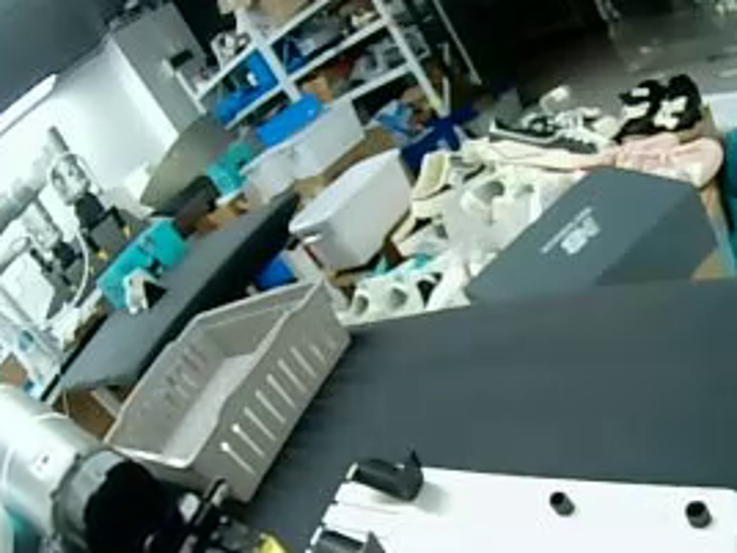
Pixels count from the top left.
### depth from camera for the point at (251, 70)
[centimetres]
447.8 centimetres

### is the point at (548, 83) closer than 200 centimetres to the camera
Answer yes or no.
no

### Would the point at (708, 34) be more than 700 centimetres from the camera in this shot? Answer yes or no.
no

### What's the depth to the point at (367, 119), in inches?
154.7 inches

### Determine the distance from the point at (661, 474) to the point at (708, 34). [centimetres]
394.3 centimetres

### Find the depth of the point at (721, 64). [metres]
2.802 metres

